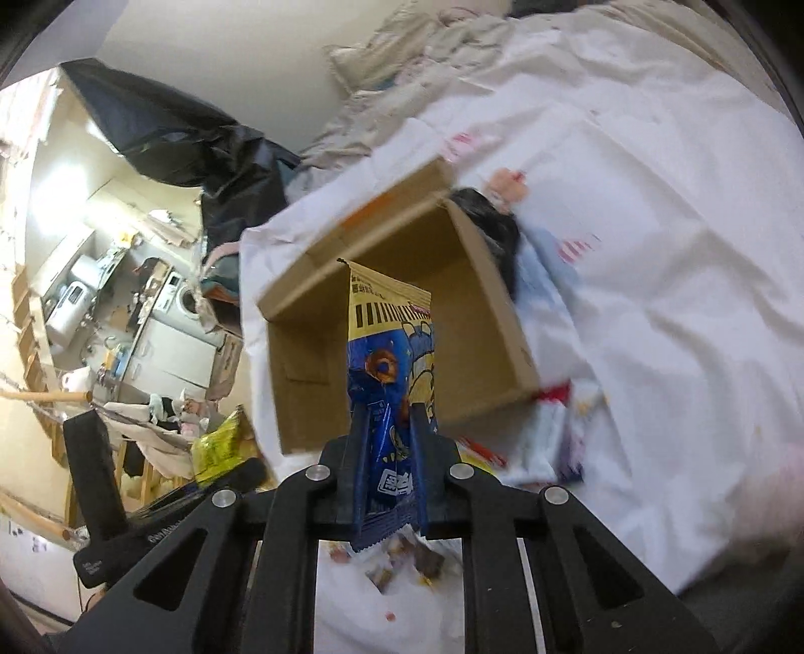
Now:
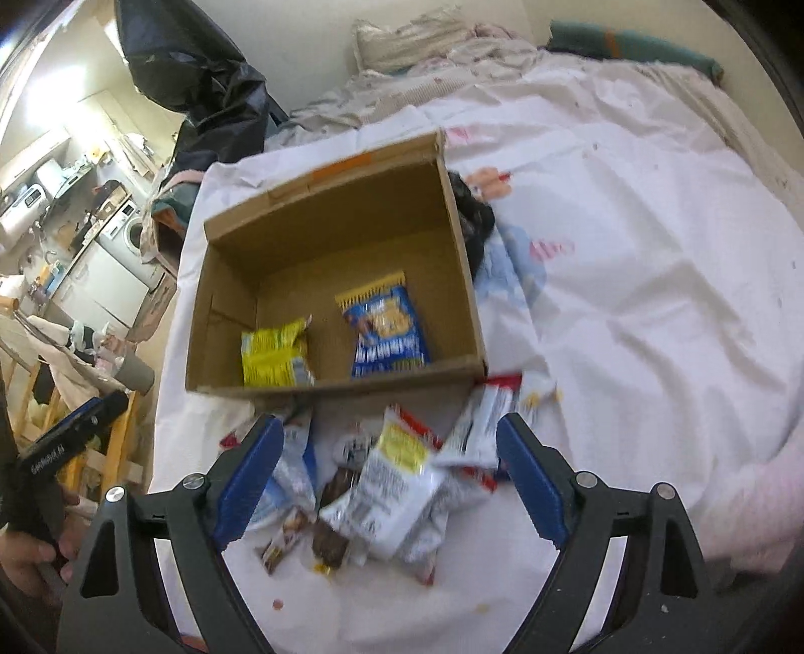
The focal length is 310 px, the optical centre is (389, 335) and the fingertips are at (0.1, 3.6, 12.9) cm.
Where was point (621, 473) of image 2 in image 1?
[672, 465]
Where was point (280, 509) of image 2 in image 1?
[384, 539]
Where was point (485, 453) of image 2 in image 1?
[544, 468]
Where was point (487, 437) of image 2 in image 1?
[543, 453]
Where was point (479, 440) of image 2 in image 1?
[537, 457]
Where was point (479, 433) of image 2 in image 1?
[536, 450]
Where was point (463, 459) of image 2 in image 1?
[526, 476]
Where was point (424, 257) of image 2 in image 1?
[462, 289]
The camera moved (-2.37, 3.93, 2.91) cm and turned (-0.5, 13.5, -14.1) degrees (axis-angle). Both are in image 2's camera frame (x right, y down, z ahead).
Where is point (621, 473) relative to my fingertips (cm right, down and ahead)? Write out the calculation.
Match in image 1: (672, 465)
Lens distortion: too large to triangulate
Estimated depth ≈ 16.5 cm
Right of the camera ≈ 17.2 cm
Down from the camera ≈ 10.3 cm
Offset = (right, down, depth) - fingertips = (17.2, 10.3, 16.5) - (0.1, 3.6, 12.9) = (17.1, 6.7, 3.6) cm
Between the fingers? no
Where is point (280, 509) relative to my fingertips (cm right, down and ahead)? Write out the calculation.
Match in image 1: (384, 539)
Lens distortion: too large to triangulate
Estimated depth ≈ 23.2 cm
Right of the camera ≈ -9.7 cm
Down from the camera ≈ 15.5 cm
Offset = (right, down, depth) - fingertips = (-9.7, 15.5, 23.2) - (0.1, 3.6, 12.9) = (-9.8, 11.9, 10.3) cm
Between the fingers? no
